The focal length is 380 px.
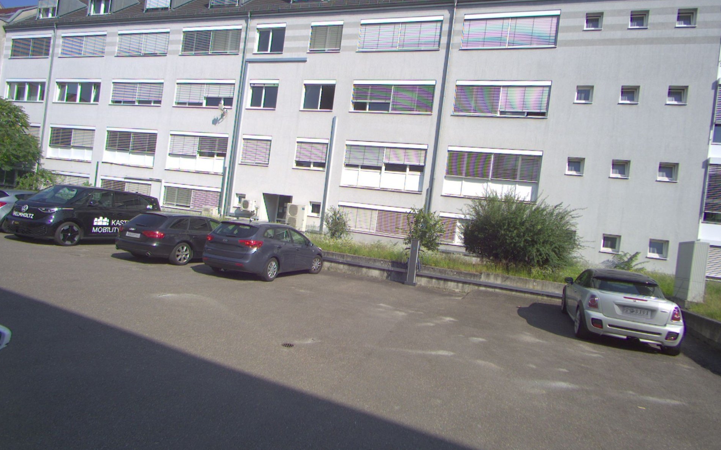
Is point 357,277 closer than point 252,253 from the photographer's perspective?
No

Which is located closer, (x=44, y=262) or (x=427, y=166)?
(x=44, y=262)

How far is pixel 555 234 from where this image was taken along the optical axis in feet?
38.7

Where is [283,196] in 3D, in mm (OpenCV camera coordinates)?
(-4739, -1692, 23330)

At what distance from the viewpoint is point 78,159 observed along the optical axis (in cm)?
2569

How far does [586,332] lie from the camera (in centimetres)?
722

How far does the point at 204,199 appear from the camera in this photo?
72.9 feet

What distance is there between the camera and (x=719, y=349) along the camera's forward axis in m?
7.20

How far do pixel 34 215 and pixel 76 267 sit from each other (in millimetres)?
4511

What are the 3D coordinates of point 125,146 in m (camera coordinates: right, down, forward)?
(-16.38, -5.30, 26.42)

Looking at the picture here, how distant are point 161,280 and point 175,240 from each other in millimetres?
2617

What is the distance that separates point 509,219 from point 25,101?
33617 millimetres

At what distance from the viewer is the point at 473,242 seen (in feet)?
44.9

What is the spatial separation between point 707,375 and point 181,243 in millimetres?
11647

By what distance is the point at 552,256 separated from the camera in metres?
11.8

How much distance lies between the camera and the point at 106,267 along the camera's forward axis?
28.8 ft

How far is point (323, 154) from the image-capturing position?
20046 millimetres

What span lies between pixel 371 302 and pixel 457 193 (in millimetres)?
10752

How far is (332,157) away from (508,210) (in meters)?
9.80

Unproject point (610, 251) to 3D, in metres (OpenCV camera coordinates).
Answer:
(10.60, 1.09, 15.78)

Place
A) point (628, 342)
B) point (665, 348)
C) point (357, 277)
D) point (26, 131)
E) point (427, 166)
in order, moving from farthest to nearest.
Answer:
point (26, 131) > point (427, 166) > point (357, 277) > point (628, 342) > point (665, 348)

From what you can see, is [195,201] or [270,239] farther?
[195,201]

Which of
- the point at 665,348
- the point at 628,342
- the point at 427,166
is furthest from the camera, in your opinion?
the point at 427,166
